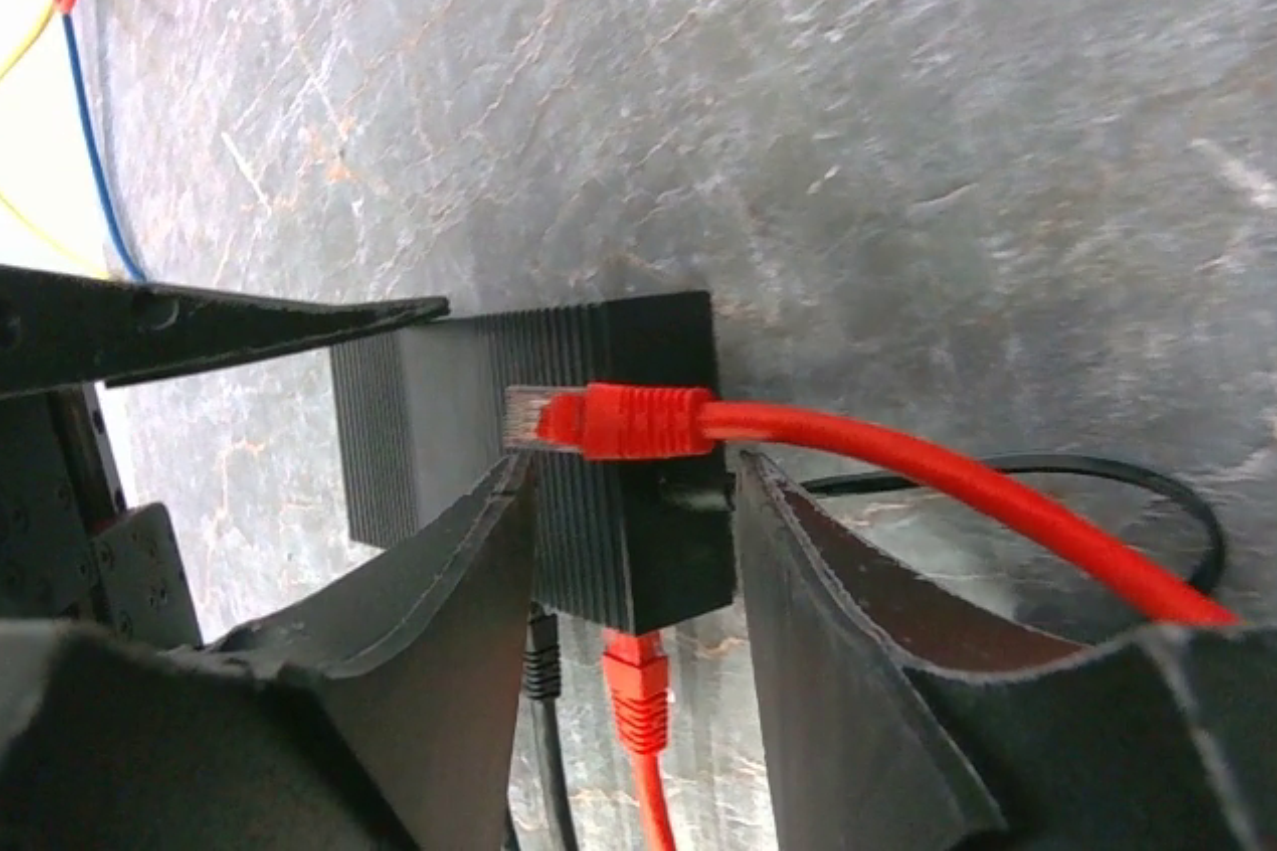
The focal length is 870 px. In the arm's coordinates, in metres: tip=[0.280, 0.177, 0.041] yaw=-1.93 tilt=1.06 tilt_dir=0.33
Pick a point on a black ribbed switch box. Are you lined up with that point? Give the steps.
Black ribbed switch box: at (632, 554)
Where the gripper would land if lowered vertically: (636, 471)
Offset right in the image ≈ -0.012 m
Offset up in the image ≈ -0.019 m
Image right, in the arm's axes = (cos(yaw), sin(yaw)) = (cos(-1.93), sin(-1.93)) = (-0.352, -0.936)
Image up, in the arm's axes = (-sin(yaw), cos(yaw)) = (0.936, -0.352)
Move = offset right × image right + offset up × image up = -0.012 × (-0.352, -0.936) + (-0.019) × (0.936, -0.352) = (-0.014, 0.018) m
Goal = tip + move = (0.280, 0.177) + (-0.014, 0.018) = (0.266, 0.195) m
Distance to move = √((-0.014)² + 0.018²) = 0.023 m
Lined up (within 0.02 m)? 0.023 ≥ 0.02, so no
